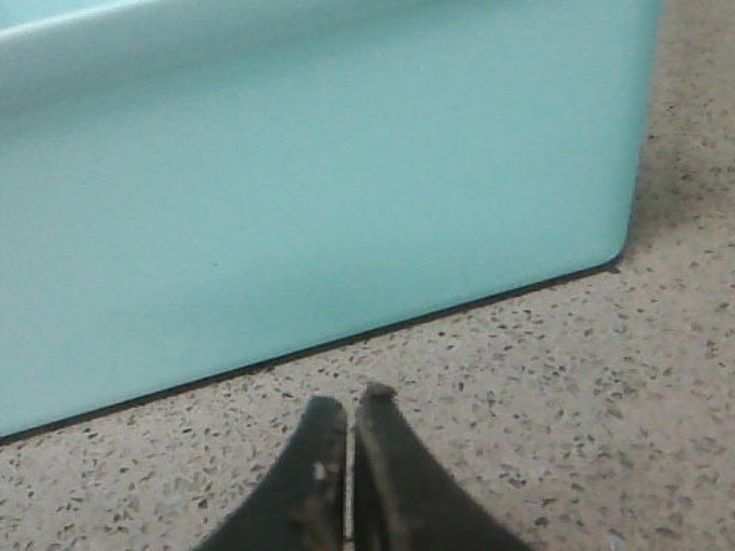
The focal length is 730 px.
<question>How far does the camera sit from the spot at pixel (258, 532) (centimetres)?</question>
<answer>7.1 cm.</answer>
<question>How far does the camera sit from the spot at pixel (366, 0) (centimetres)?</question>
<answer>14.6 cm.</answer>
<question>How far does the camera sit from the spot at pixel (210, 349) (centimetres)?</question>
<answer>19.5 cm.</answer>
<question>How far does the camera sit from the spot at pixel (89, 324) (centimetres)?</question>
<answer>17.8 cm.</answer>
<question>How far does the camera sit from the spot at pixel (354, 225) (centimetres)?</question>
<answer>18.0 cm.</answer>
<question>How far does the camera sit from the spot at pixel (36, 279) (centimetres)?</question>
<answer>16.6 cm.</answer>
